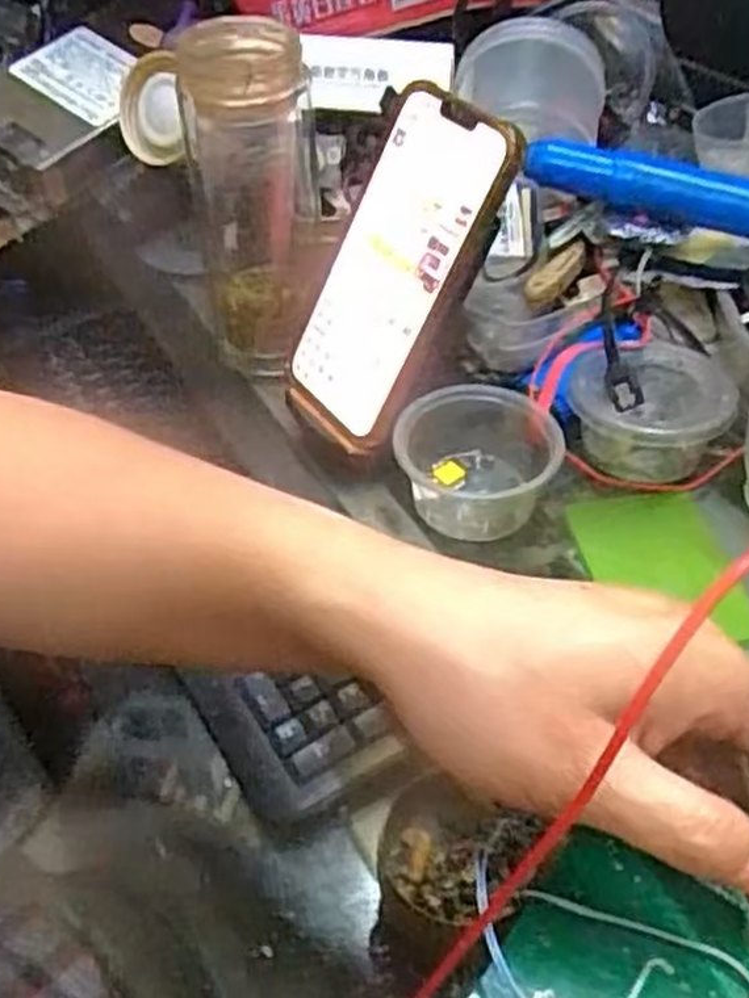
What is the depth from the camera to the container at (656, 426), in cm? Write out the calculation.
Edge pixels: (566, 395), (739, 395)
Actual size across the view ≈ 8.6 cm
Size in the image = 739 - 566 = 173 px
Focal length ≈ 950 px
Depth = focal length × actual size / size in the image = 950 × 8.6 / 173 = 47.2 cm
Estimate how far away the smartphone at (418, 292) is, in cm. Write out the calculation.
Edge pixels: (468, 106), (331, 443)
Actual size across the view ≈ 17.4 cm
Size in the image = √((468 - 331)² + (443 - 106)²) = 364 px
Depth = focal length × actual size / size in the image = 950 × 17.4 / 364 = 45.4 cm
